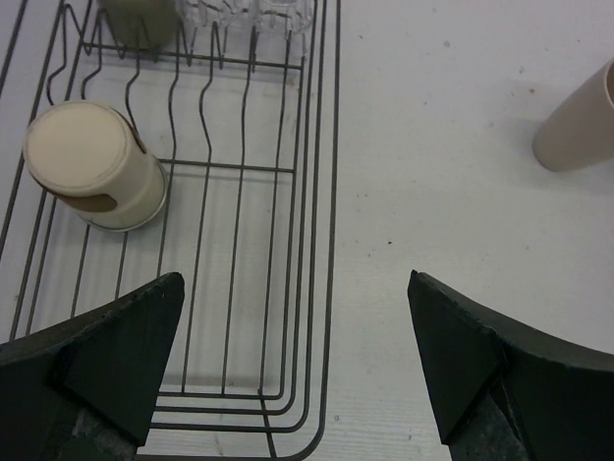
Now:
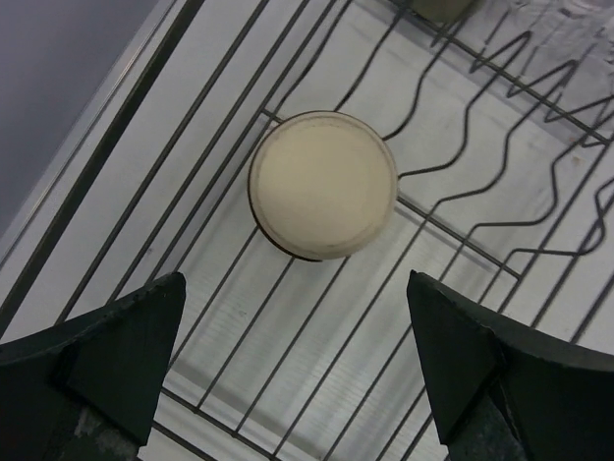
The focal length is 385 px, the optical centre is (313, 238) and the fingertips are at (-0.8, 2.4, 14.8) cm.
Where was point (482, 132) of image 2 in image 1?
[226, 101]
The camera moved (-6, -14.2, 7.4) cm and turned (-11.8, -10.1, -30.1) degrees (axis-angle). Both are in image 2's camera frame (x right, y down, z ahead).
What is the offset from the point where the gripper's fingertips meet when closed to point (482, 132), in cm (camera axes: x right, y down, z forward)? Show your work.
In image 1: (226, 101)
Lens distortion: small
With the camera's turn undone = (226, 101) rotated by (11.8, 10.1, 30.1) degrees = (397, -3)
Disparity in y = -3 - 132 = -135 px
Pixels from centre = -3 - 238 = -241 px
Depth = (focal length * move down - pixels from centre * move ahead) / disparity = (385 * (-14.2) - (-241) * 7.4) / (-135) = (-5467 - (-1783.4)) / (-135) = -3683.6 / (-135) = 27.3 cm
Right of the camera ≈ 12.1 cm
Down from the camera ≈ -7.7 cm
Offset = (right, down, depth) - fingertips = (12.1, -7.7, 27.3) - (-0.8, 2.4, 14.8) = (12.9, -10.1, 12.5) cm
Between the fingers? no
